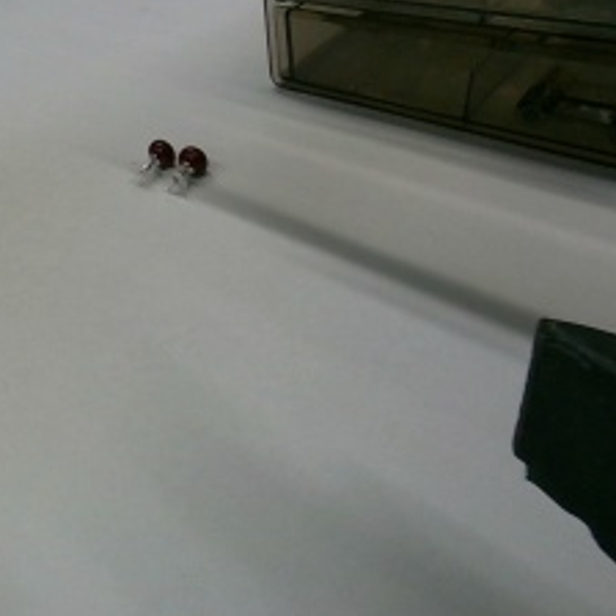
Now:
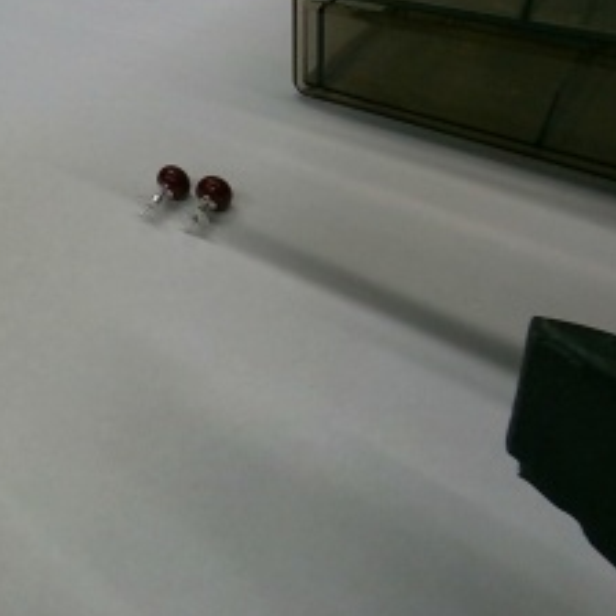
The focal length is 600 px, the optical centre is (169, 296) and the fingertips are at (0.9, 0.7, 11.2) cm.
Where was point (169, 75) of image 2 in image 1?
[168, 74]
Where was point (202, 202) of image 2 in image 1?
[182, 168]
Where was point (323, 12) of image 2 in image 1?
[289, 15]
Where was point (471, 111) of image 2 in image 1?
[413, 94]
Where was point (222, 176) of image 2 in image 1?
[198, 146]
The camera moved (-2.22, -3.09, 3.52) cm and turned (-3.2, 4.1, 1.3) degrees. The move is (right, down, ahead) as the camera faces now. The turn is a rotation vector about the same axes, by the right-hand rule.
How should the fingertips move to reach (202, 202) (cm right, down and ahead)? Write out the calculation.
Match in image 1: (182, 168)
Lens distortion: small
Corrected for the turn = (182, 168) rotated by (3.2, -4.1, -1.3) degrees = (136, 133)
Shift in y = 133 - 202 = -69 px
Pixels from centre = 133 - 296 = -163 px
Depth = (focal length * move down - pixels from centre * move ahead) / shift = (600 * (-3.09) - (-163) * 3.52) / (-69) = (-1854 - (-573.76)) / (-69) = -1280.24 / (-69) = 18.6 cm
Right of the camera = (x - centre x) * depth / focal length = (202 - 169) * 18.6 / 600 = 1.0 cm
Down from the camera = (y - centre y) * depth / focal length = (202 - 296) * 18.6 / 600 = -2.9 cm
From the fingertips = (right, down, depth) - fingertips = (1.0, -2.9, 18.6) - (0.9, 0.7, 11.2) = (0.1, -3.6, 7.4) cm
Between the fingers? no
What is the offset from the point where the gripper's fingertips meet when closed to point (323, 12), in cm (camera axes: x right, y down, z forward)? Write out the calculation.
Match in image 1: (289, 15)
Lens distortion: small
Corrected for the turn = (289, 15) rotated by (3.2, -4.1, -1.3) degrees = (241, -26)
Shift in x = 241 - 323 = -82 px
Pixels from centre = 241 - 169 = 72 px
Depth = (focal length * move right - pixels from centre * move ahead) / shift = (600 * (-2.22) - 72 * 3.52) / (-82) = (-1332 - 253.44) / (-82) = -1585.44 / (-82) = 19.3 cm
Right of the camera = (x - centre x) * depth / focal length = (323 - 169) * 19.3 / 600 = 5.0 cm
Down from the camera = (y - centre y) * depth / focal length = (12 - 296) * 19.3 / 600 = -9.1 cm
From the fingertips = (right, down, depth) - fingertips = (5.0, -9.1, 19.3) - (0.9, 0.7, 11.2) = (4.1, -9.8, 8.1) cm
Between the fingers? no
